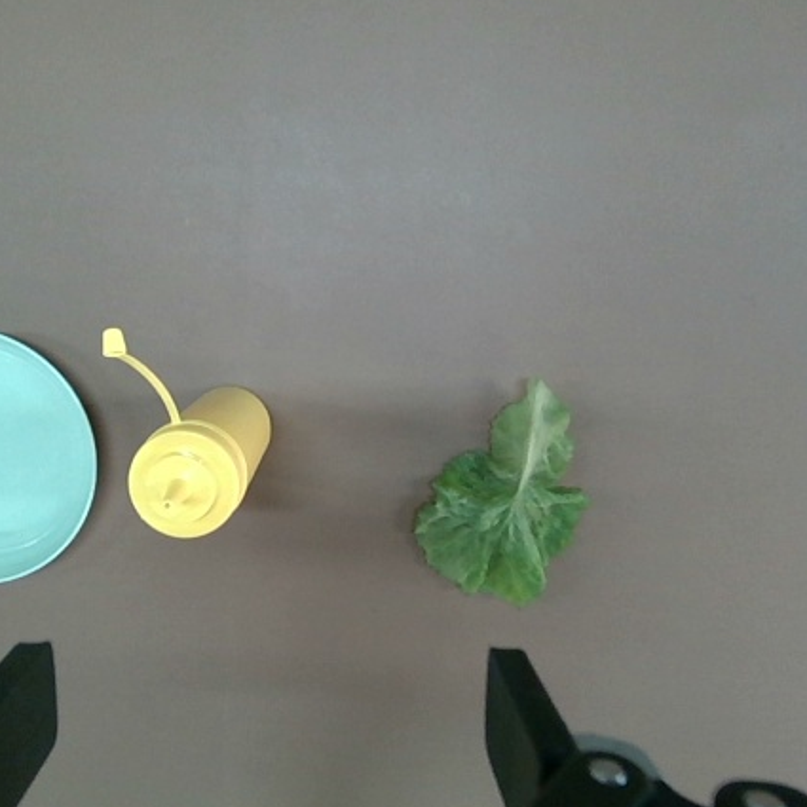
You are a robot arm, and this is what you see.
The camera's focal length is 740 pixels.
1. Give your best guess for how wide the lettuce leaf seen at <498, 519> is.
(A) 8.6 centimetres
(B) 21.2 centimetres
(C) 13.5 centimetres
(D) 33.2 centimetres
C
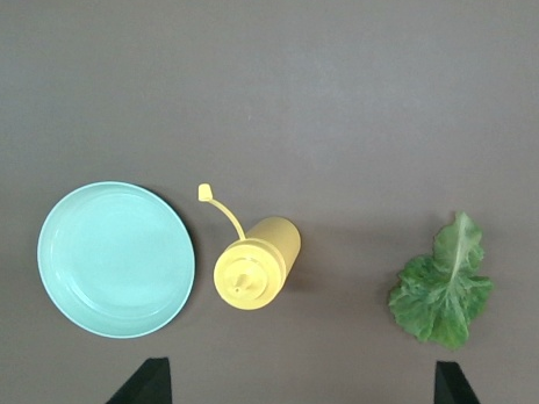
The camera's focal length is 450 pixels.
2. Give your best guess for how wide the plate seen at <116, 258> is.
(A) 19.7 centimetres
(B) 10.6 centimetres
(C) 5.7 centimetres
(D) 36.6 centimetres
A
